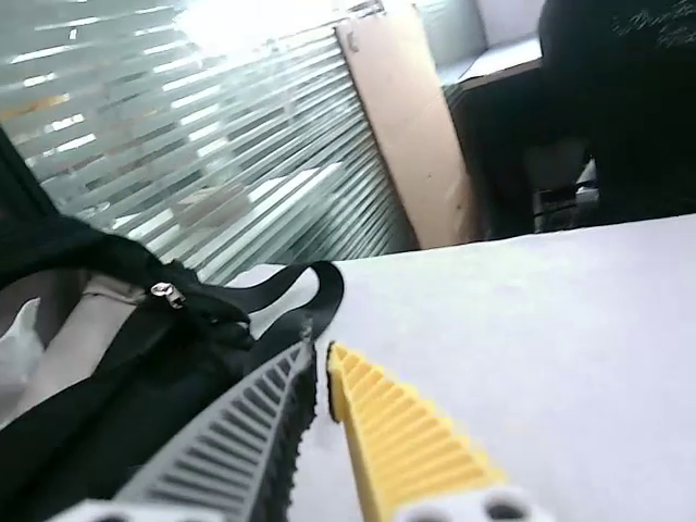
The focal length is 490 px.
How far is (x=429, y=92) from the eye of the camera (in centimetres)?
133.0

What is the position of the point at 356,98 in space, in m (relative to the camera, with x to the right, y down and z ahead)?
(0.016, -0.357, 1.067)

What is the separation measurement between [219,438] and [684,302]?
355mm

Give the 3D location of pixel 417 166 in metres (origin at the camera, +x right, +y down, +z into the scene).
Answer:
(0.172, -0.242, 1.238)

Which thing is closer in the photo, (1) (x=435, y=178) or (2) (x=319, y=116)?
(2) (x=319, y=116)

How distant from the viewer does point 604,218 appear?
2.122ft

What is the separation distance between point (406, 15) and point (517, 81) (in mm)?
388

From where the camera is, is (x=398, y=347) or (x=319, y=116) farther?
(x=319, y=116)

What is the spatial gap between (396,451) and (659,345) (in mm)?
282

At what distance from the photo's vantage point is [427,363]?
36.1 centimetres

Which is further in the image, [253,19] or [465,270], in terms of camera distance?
[253,19]

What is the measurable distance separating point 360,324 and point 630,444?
234 mm

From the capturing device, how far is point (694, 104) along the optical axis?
51.0 cm

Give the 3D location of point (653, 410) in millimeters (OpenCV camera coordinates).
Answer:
(164, 80, 264)

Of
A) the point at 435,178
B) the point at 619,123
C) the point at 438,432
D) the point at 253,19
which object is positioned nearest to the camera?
the point at 438,432

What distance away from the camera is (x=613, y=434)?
0.260m

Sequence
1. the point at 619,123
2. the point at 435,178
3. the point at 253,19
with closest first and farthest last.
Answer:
1. the point at 619,123
2. the point at 253,19
3. the point at 435,178

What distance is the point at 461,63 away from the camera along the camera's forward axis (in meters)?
1.638

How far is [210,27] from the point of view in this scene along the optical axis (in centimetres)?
77.2

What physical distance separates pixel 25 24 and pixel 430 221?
36.77 inches

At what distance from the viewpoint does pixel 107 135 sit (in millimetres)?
609

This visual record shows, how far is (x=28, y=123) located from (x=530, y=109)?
131.0cm

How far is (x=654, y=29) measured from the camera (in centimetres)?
47.8
